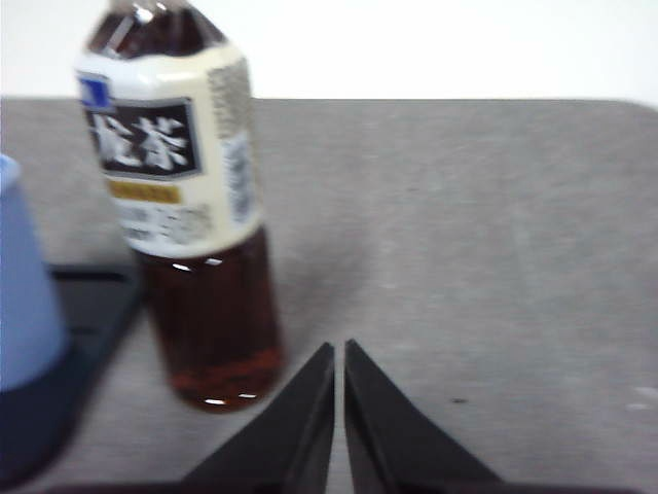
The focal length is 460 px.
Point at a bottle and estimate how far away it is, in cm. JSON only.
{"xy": [162, 79], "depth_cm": 15.4}
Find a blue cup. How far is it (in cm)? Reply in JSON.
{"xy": [33, 331], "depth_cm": 24.1}
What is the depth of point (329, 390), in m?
0.100
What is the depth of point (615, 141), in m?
0.535
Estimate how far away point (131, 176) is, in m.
0.172
